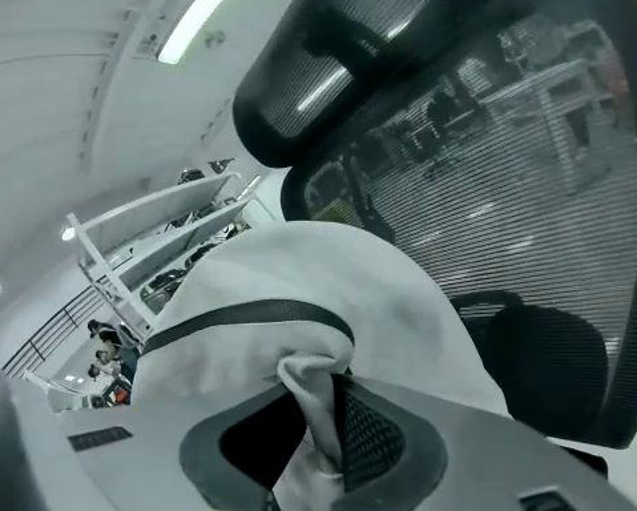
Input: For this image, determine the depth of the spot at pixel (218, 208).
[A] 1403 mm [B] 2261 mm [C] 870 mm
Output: B
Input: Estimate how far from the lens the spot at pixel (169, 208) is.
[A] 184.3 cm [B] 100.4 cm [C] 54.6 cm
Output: A
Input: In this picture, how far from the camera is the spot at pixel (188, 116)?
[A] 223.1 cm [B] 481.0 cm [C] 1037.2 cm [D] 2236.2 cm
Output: A
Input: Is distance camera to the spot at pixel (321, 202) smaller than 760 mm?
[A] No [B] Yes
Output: B
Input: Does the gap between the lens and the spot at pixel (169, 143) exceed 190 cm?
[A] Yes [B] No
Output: A
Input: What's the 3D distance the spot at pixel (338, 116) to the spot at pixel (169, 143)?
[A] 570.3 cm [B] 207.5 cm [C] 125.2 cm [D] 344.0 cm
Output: D
